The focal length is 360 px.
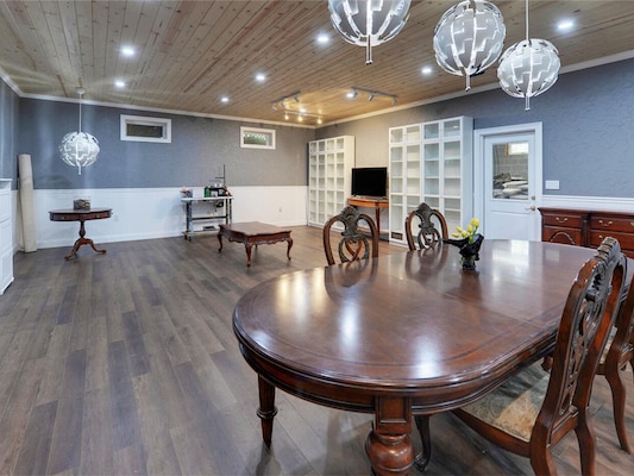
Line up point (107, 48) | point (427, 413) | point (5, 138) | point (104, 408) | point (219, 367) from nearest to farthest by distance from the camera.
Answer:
point (427, 413)
point (104, 408)
point (219, 367)
point (107, 48)
point (5, 138)

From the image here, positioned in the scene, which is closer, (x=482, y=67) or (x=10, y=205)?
(x=482, y=67)

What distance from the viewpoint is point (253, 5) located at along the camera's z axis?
10.2 feet

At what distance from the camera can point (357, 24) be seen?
1607 millimetres

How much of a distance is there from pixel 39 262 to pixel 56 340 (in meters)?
3.46

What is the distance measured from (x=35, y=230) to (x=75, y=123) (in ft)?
6.90

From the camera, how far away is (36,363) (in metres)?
2.50

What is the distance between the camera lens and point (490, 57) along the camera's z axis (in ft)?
6.56

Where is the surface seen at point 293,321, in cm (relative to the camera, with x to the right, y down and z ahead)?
(-8, 30, 128)

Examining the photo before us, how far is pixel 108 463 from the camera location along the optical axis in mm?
1593

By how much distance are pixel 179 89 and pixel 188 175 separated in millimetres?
2423

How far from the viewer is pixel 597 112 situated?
4366mm

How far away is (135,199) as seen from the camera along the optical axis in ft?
24.8

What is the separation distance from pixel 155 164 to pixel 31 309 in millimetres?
4812

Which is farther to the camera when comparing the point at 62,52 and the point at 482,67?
the point at 62,52

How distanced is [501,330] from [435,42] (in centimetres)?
168

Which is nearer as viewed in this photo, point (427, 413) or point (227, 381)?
point (427, 413)

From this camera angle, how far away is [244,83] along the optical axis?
220 inches

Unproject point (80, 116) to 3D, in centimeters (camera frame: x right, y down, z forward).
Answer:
(-446, -230, 687)

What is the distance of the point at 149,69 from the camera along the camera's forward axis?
4.92 metres

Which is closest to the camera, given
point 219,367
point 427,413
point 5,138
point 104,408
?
point 427,413

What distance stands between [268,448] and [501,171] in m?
5.29

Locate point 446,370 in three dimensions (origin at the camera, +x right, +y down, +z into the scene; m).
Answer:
(0.35, 0.35, 0.96)
